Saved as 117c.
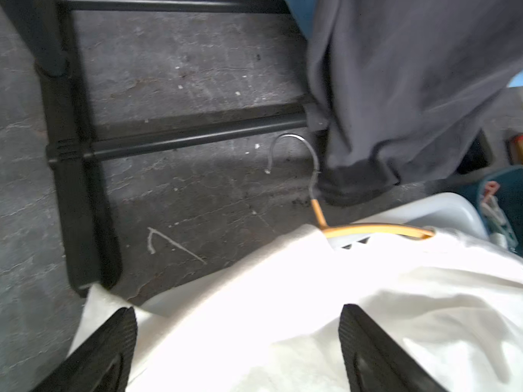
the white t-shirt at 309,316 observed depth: 207 mm
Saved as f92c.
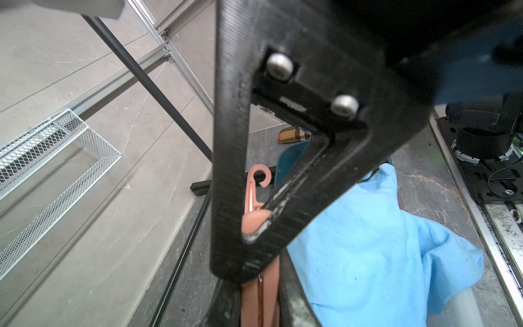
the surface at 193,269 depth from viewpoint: 479 mm
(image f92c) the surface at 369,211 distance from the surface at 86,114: 670 mm
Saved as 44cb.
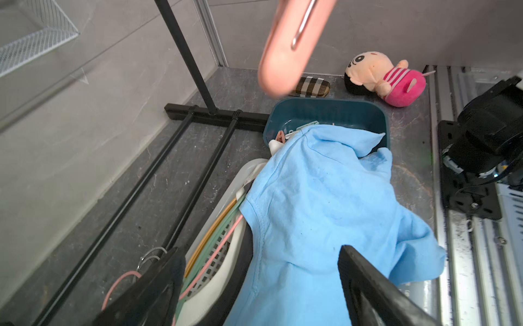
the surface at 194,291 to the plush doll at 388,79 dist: 547 mm
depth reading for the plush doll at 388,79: 436 mm
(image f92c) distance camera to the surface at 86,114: 483 mm
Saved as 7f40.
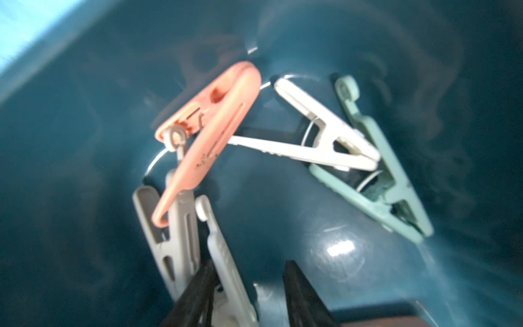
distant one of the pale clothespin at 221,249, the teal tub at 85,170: The pale clothespin
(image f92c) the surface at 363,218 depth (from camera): 224 mm
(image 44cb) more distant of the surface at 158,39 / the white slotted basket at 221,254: The surface at 158,39
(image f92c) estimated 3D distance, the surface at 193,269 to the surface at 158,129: 446 mm
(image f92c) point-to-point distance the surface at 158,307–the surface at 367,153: 580 mm
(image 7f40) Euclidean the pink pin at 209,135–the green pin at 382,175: 80 mm
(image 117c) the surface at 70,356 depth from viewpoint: 73 mm
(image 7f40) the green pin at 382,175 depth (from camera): 85 mm
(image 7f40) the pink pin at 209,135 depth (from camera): 76 mm
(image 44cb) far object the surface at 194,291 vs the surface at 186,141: The surface at 186,141
